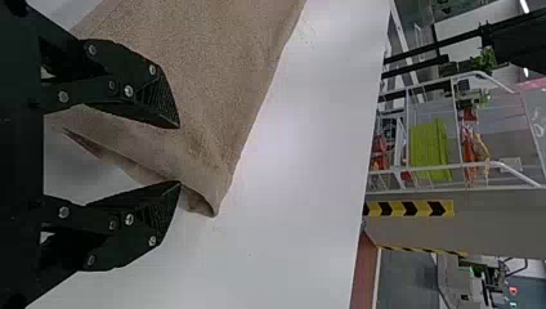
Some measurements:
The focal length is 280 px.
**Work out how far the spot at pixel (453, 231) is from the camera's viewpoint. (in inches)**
87.2

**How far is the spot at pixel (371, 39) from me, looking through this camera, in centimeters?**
77.5

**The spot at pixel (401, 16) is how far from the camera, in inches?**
228.3

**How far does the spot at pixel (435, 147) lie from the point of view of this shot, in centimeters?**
162.1

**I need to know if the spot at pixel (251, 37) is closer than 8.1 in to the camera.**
No.

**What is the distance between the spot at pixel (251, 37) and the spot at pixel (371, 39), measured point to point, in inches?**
22.5

